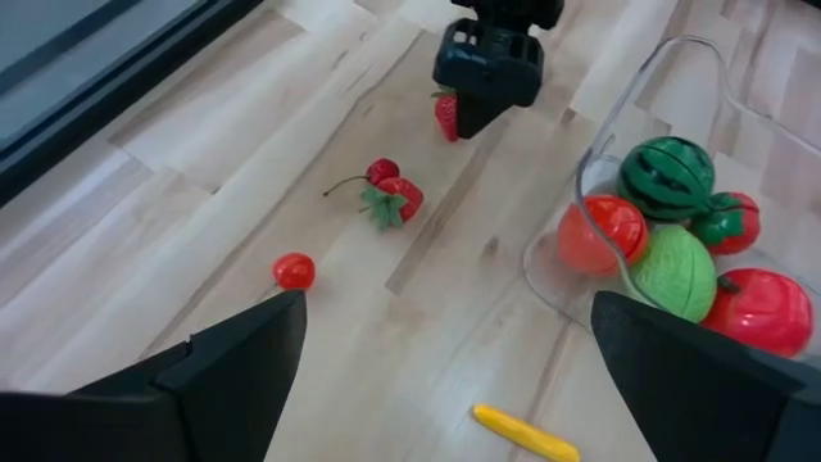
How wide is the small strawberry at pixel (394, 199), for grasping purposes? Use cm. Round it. 3 cm.
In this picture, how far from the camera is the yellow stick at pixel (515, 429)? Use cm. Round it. 24 cm.
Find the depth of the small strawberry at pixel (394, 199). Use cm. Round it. 27 cm.
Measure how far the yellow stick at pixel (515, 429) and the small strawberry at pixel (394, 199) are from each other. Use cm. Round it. 16 cm.
